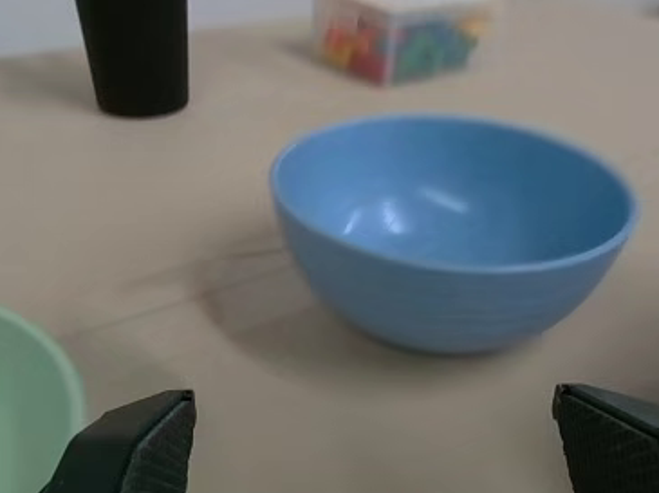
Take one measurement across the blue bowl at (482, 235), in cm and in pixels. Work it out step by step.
Actual size ≈ 11.2 cm
Edge pixels: (282, 235), (629, 235)
Apparent size = 629 - 282 = 347 px
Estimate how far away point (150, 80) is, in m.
0.455
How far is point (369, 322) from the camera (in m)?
0.249
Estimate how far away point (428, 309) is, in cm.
23.0
